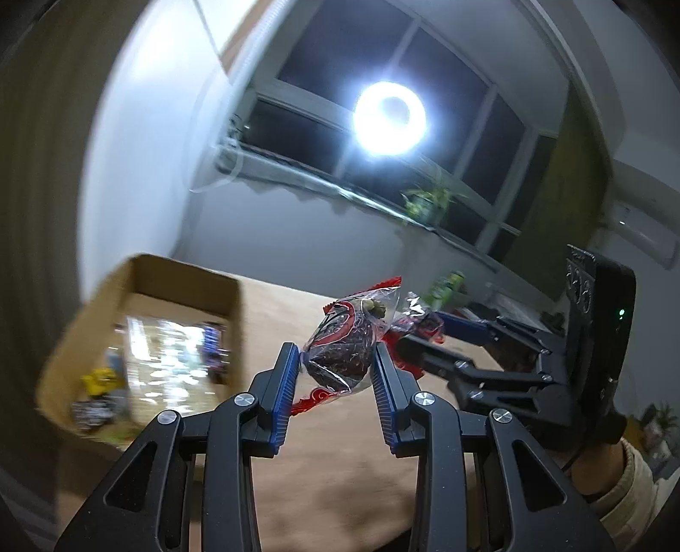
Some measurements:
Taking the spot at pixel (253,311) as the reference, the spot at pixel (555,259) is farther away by 1.031 m.
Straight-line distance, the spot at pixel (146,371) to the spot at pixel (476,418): 0.223 m.
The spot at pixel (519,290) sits 1.439 m from the camera.
